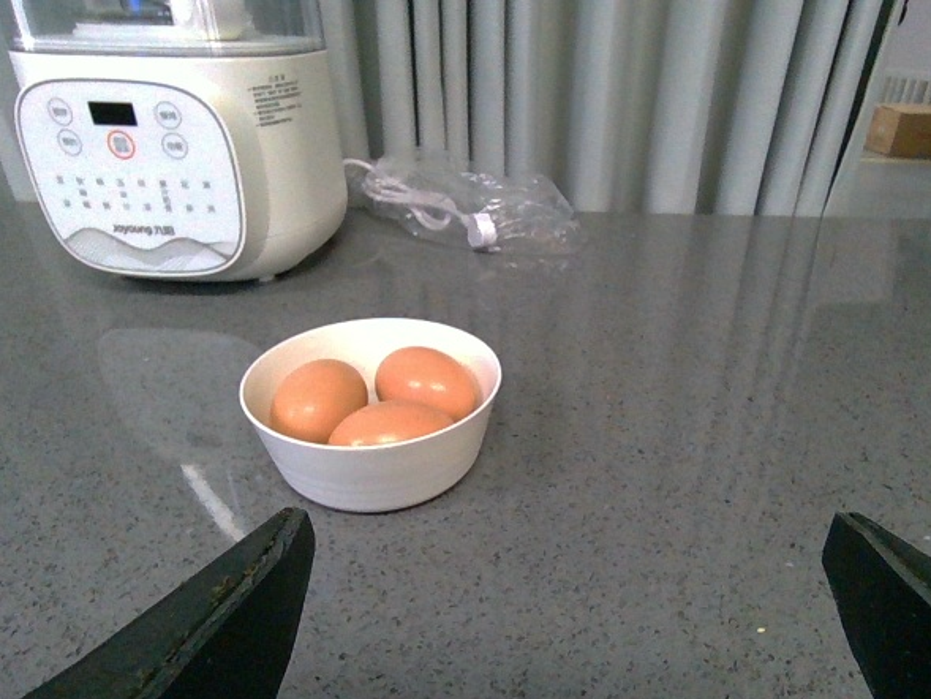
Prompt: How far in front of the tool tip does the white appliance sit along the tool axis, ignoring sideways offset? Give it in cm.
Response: Approximately 36.4 cm.

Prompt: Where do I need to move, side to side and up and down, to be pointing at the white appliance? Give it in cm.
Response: It needs 22.4 cm to the left and 1.7 cm up.

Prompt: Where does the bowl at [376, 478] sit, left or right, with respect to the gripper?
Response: left

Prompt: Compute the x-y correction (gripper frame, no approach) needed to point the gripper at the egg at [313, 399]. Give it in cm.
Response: In the gripper's frame, pointing the fingers straight at the egg at [313, 399] calls for a shift of 9.7 cm to the left and 7.9 cm down.

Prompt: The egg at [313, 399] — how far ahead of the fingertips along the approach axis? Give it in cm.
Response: 17.0 cm forward.

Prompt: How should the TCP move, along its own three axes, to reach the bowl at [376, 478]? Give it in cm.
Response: Measured from the fingertips in the end effector's frame, the bowl at [376, 478] lies 6.1 cm to the left, 9.0 cm down and 12.7 cm forward.

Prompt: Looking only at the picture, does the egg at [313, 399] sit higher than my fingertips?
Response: Yes.

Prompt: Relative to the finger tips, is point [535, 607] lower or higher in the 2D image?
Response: In the 2D image, point [535, 607] appears lower than the finger tips.

